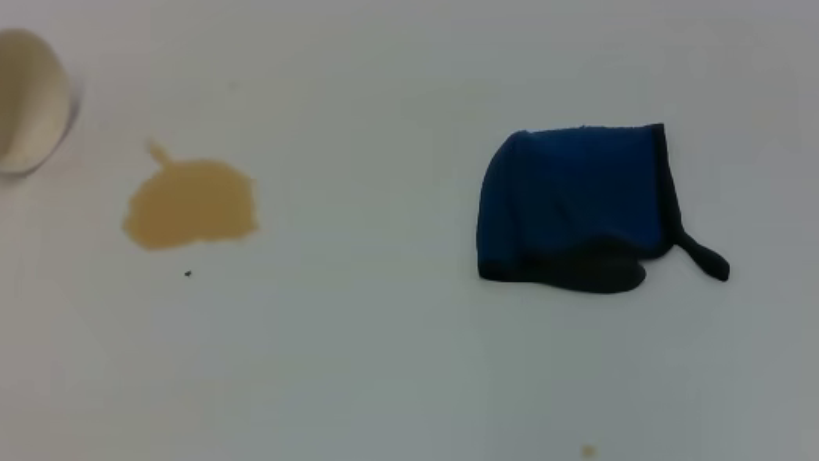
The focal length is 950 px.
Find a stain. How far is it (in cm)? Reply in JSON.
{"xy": [194, 201], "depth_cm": 61.6}
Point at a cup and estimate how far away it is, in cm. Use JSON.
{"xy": [10, 87], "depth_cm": 62.6}
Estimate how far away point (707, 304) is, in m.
0.56
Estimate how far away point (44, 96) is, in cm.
64.5
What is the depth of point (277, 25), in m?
0.70
